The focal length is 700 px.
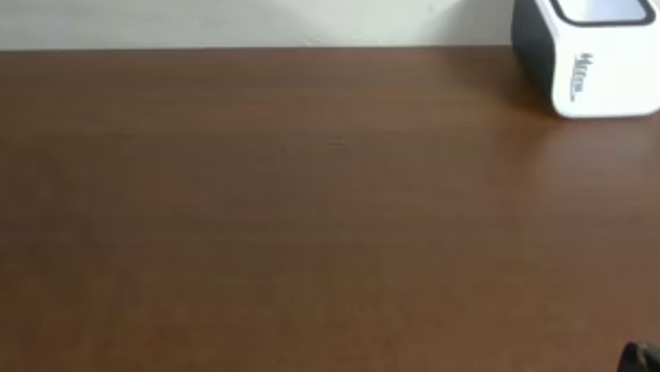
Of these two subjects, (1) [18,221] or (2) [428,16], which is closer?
(1) [18,221]

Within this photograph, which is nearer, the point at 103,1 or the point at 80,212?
the point at 80,212

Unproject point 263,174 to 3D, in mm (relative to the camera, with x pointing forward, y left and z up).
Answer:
(450, 44, 8)

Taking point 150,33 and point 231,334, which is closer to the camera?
point 231,334

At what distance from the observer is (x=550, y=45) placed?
50.7cm

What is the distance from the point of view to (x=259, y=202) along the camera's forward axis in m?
0.425

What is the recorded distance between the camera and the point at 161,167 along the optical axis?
0.454 metres

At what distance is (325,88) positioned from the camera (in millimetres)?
553

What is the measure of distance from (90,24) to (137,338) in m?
0.372

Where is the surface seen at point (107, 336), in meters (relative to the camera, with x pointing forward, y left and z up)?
(0.329, 0.106, -0.072)

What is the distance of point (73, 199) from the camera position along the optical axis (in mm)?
421

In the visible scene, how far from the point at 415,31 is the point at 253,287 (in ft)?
1.127

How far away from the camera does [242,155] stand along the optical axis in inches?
18.49

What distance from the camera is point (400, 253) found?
0.389 metres

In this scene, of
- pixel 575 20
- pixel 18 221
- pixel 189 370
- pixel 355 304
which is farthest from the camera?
pixel 575 20

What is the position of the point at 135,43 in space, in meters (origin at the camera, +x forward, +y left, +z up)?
(0.616, 0.178, 0.130)

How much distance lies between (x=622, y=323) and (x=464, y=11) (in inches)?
13.54

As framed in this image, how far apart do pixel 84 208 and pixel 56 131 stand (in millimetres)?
104

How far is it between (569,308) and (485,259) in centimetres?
4.9

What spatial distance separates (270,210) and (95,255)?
10.4 centimetres

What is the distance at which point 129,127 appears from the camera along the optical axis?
496 mm

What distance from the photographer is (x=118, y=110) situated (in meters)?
0.518

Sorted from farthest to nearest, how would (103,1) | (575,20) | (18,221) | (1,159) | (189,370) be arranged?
(103,1) > (575,20) > (1,159) > (18,221) > (189,370)
